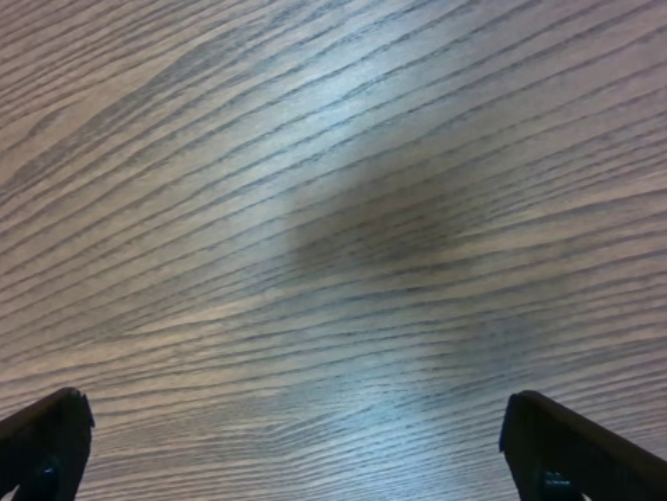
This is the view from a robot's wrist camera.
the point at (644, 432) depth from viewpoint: 22.5 cm.
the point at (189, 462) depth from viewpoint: 25.6 cm.
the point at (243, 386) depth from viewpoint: 24.0 cm.
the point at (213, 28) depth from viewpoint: 19.8 cm.
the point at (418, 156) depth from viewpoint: 20.4 cm.
